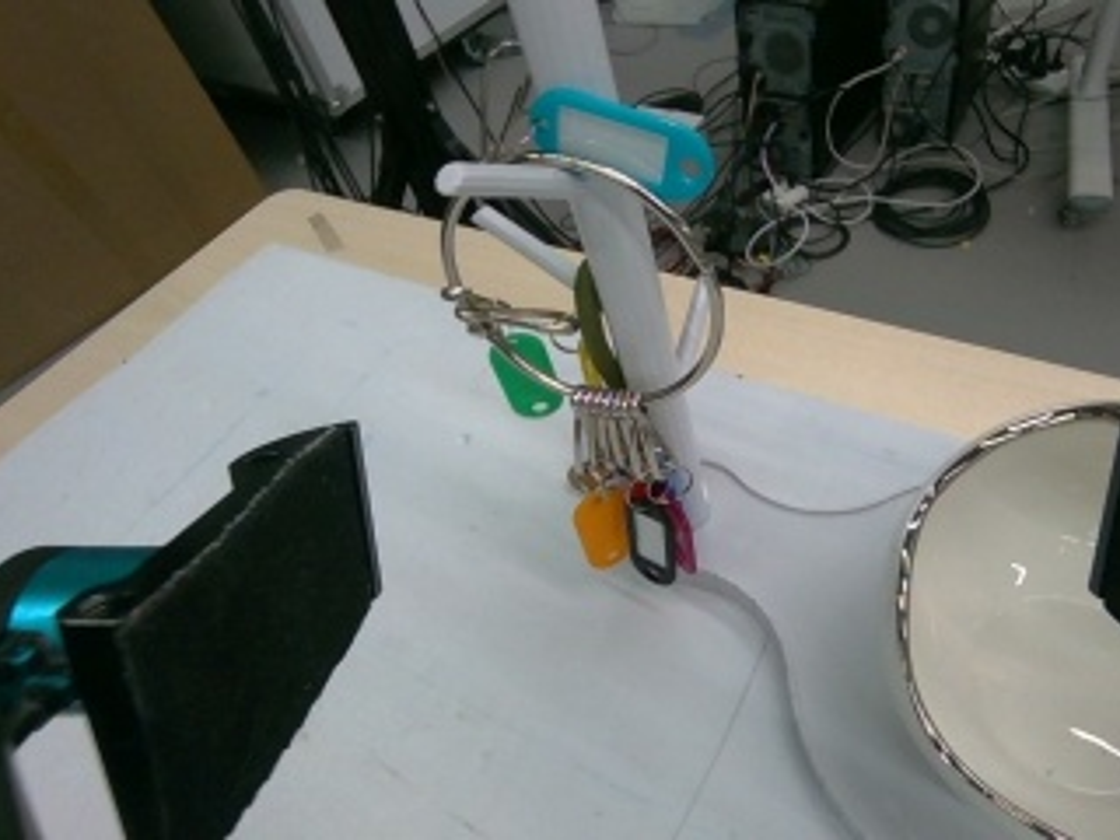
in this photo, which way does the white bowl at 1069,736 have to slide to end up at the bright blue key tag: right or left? left
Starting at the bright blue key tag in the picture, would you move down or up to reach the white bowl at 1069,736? down
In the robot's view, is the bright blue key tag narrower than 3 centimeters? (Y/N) Y
